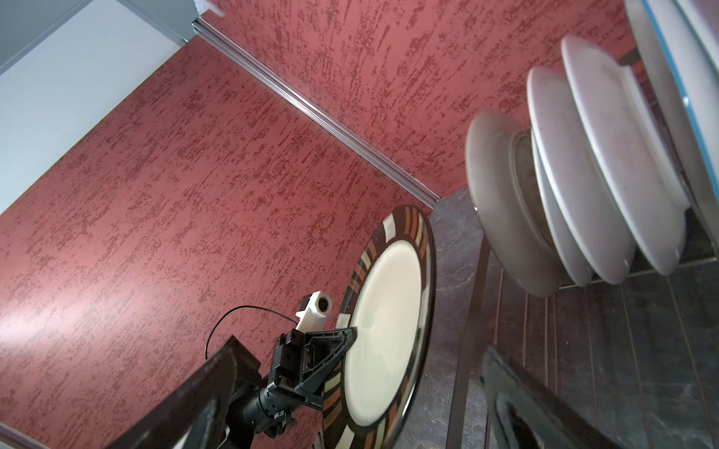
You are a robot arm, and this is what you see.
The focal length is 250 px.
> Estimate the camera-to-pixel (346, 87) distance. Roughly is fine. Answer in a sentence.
Pixel (346, 87) is at a depth of 698 mm.
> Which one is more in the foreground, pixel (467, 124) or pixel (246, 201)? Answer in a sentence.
In the depth comparison of pixel (467, 124) and pixel (246, 201), the closer one is pixel (467, 124).
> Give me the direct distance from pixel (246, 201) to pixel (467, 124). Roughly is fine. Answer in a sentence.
The vector from pixel (246, 201) to pixel (467, 124) has a length of 625 mm.
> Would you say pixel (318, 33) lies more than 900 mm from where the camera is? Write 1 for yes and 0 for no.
0
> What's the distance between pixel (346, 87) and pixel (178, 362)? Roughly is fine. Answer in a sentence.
The estimated distance from pixel (178, 362) to pixel (346, 87) is 798 mm.
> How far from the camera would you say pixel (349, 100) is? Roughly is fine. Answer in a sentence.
The range from the camera to pixel (349, 100) is 733 mm.
